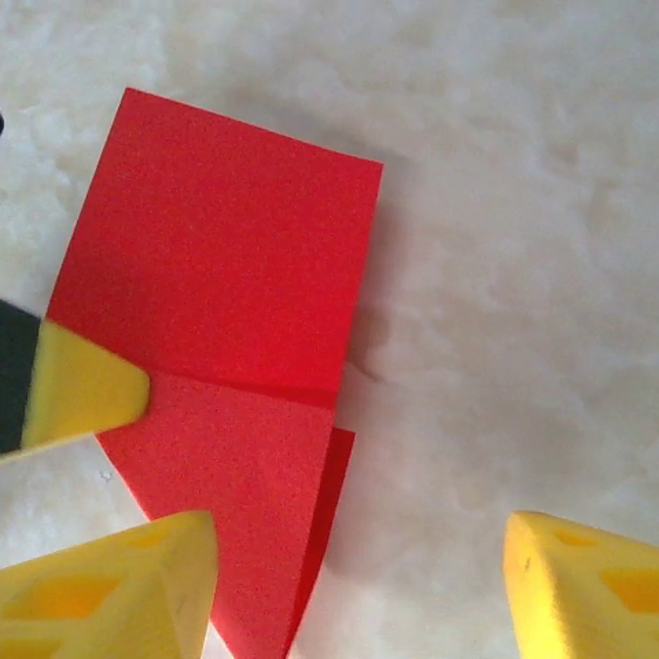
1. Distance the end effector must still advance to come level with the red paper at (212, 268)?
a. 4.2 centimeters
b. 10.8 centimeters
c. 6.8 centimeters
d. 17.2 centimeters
b
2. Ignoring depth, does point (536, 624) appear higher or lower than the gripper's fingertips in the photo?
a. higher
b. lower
b
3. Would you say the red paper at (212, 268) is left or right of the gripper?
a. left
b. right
a
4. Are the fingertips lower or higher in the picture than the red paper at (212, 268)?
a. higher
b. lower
b
